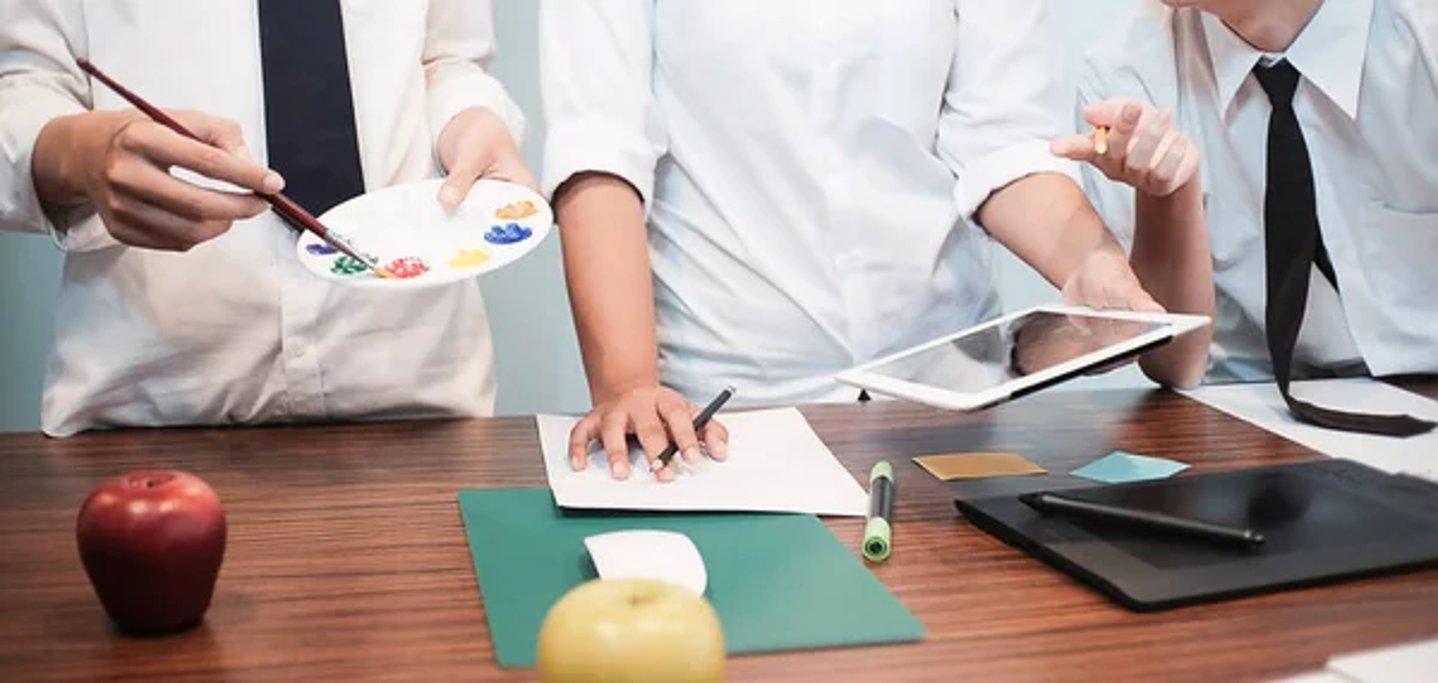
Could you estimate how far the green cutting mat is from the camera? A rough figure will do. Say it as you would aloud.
one hundred twenty-one centimetres
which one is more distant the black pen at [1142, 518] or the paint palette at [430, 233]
the paint palette
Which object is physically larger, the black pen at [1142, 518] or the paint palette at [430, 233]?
the paint palette
